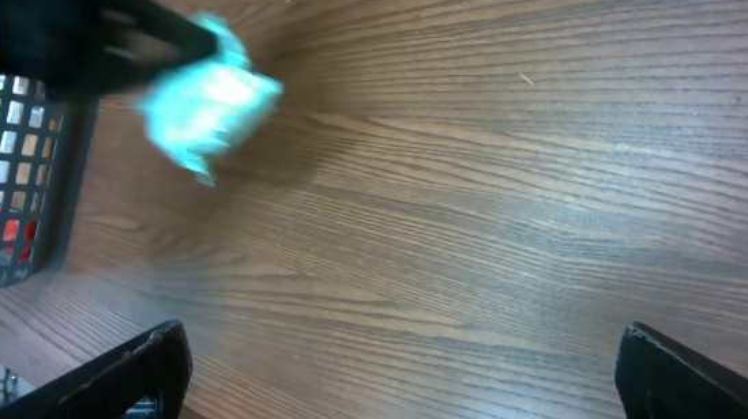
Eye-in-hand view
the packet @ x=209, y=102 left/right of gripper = Left
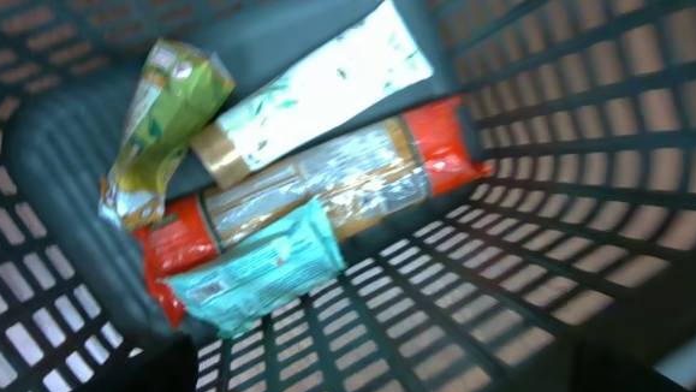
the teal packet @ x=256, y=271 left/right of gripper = Left
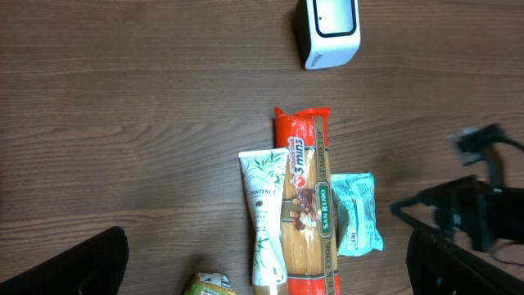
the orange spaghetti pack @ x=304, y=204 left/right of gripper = Right
